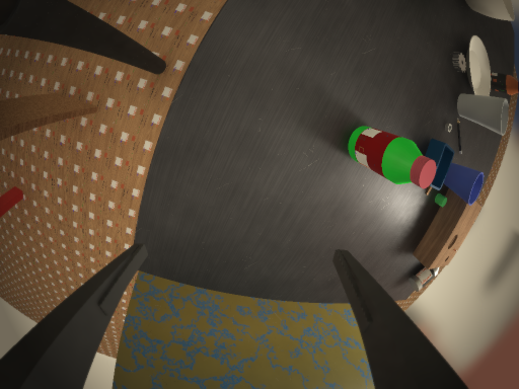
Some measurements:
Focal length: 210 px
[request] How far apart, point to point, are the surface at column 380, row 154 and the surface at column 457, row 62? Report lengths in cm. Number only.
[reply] 32
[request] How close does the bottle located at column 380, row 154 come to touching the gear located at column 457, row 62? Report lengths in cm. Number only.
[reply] 27
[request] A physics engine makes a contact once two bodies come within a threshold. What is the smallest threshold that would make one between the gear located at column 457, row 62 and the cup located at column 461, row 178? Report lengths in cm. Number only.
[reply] 19
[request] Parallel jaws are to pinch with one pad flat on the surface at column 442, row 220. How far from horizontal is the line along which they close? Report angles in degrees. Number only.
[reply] 0
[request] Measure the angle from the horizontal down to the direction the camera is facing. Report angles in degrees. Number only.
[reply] 62
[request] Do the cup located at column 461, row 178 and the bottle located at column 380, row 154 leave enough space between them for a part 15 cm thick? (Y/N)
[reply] Y
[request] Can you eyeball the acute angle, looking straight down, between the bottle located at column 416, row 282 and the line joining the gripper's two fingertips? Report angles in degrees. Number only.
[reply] 30
